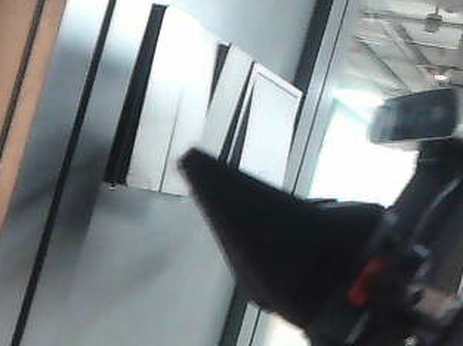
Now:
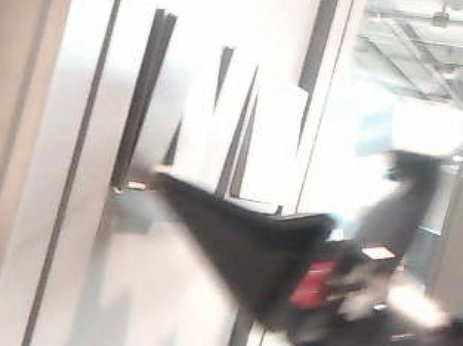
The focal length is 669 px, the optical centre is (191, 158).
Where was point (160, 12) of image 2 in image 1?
[157, 8]
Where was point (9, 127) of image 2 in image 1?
[3, 121]
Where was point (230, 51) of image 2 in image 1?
[225, 48]
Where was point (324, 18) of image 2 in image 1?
[319, 17]
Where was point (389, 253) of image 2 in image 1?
moved
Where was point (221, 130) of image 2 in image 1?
[215, 128]
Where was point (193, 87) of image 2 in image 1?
[187, 84]
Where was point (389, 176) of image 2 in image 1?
moved
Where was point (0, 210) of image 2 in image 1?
out of view
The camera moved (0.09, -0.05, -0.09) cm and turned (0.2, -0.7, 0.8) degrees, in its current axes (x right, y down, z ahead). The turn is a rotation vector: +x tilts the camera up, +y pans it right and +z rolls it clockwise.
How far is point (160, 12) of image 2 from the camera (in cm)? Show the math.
Match in image 1: (157, 8)
Lens distortion: small
Corrected for the turn = (157, 8) rotated by (-0.2, 0.7, -0.8) degrees = (163, 11)
Parallax in x = 163 - 160 = 3 px, too small to triangulate
Estimated depth ≈ 29.2 cm
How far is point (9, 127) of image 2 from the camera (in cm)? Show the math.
Match in image 1: (3, 121)
Lens distortion: small
Corrected for the turn = (3, 121) rotated by (-0.2, 0.7, -0.8) degrees = (11, 126)
Parallax in x = 11 - 9 = 2 px, too small to triangulate
Estimated depth ≈ 23.6 cm
